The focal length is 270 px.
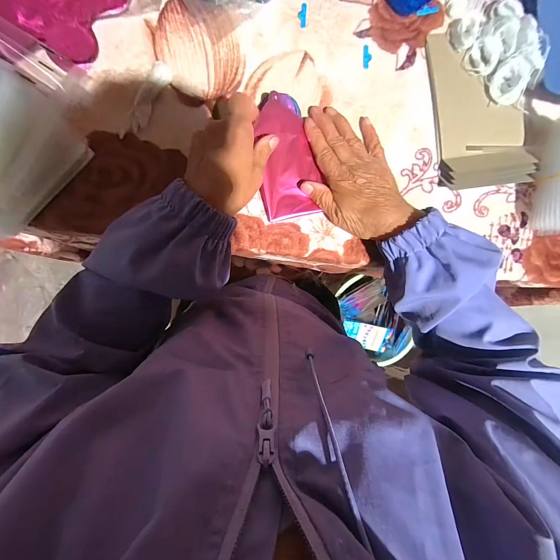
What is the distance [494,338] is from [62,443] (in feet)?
1.204

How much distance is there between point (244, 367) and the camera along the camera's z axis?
22.0 centimetres

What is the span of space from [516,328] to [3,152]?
0.552 metres

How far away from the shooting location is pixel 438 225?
0.274 metres

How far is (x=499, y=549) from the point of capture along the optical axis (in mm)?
135

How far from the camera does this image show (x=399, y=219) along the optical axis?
285mm

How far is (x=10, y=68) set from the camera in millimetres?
255

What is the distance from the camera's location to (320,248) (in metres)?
0.330

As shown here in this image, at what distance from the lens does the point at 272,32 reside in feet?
1.018

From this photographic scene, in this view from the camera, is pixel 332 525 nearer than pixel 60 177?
Yes

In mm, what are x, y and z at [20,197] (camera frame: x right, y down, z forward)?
(-269, -86, 275)

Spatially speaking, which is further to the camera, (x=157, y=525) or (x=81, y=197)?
(x=81, y=197)

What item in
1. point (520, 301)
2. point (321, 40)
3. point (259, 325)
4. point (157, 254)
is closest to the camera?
point (157, 254)

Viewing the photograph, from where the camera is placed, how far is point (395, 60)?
32.6 centimetres

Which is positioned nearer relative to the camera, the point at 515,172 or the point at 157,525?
the point at 157,525

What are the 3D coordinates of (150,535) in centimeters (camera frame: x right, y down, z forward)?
(-5.3, 10.5, 11.0)

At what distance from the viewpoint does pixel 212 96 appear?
31.1cm

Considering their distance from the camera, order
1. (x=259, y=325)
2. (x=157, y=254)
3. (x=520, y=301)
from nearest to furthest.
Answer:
(x=157, y=254)
(x=259, y=325)
(x=520, y=301)

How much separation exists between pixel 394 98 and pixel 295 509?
0.414 metres

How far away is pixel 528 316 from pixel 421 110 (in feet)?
4.682

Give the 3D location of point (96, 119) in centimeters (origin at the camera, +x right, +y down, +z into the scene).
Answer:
(-20.2, -17.7, 29.3)

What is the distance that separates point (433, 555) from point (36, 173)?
43.6cm

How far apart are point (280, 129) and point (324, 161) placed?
6.2 centimetres
